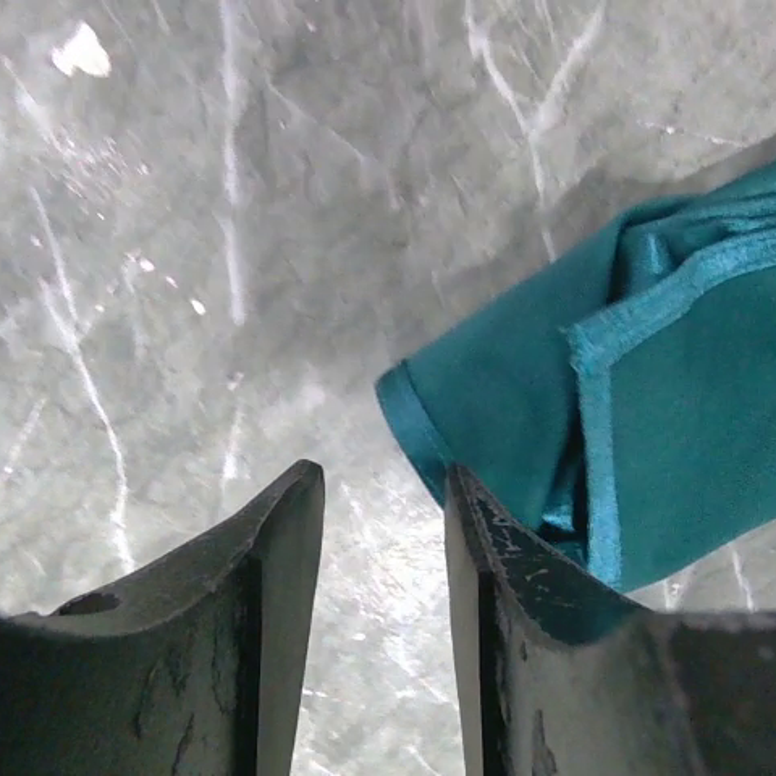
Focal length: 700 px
To grasp the cloth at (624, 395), the jaws have to slide right.
